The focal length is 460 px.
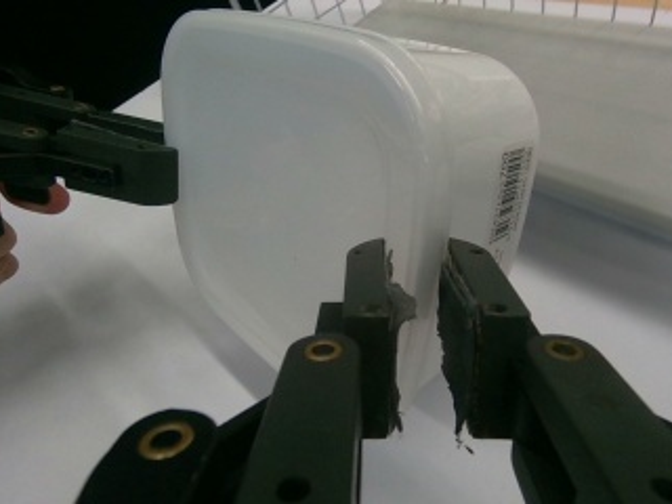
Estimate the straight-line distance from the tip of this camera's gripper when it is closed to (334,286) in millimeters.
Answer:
33

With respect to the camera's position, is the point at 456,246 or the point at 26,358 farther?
the point at 26,358

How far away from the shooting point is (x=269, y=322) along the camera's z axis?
17.6 centimetres

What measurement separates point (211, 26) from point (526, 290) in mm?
167

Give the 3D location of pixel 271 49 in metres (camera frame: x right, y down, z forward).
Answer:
(-0.017, -0.055, 0.126)

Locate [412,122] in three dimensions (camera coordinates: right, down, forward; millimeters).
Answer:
(16, -26, 91)

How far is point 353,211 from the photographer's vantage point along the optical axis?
4.61 inches

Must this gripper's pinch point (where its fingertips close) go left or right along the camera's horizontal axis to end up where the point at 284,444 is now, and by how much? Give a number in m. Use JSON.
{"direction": "left", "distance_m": 0.024}

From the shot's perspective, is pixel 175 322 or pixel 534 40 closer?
pixel 175 322

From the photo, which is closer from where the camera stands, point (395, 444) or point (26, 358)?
point (395, 444)

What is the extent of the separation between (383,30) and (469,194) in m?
0.32

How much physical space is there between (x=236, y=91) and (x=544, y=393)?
0.13 meters

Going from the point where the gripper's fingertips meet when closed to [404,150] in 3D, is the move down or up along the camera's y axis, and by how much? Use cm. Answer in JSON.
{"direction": "up", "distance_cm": 2.7}

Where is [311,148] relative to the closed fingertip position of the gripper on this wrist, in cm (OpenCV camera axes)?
(-2.5, -3.5, 1.5)

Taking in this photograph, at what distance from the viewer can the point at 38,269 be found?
33.5 centimetres

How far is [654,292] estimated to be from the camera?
0.19 metres

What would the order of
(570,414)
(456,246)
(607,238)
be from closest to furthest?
(570,414) → (456,246) → (607,238)

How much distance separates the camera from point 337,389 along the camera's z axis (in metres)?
0.06

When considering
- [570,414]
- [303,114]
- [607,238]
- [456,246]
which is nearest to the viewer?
[570,414]

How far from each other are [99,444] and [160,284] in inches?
3.69

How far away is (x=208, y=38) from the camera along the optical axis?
15.3cm

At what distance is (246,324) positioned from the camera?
0.19 meters

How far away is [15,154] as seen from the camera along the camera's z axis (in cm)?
17.5

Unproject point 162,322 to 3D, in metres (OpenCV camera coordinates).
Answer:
(-0.098, 0.040, 0.269)

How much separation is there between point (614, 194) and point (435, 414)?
0.13 m

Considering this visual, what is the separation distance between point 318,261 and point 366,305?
6.7cm

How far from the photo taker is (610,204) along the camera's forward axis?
0.21m
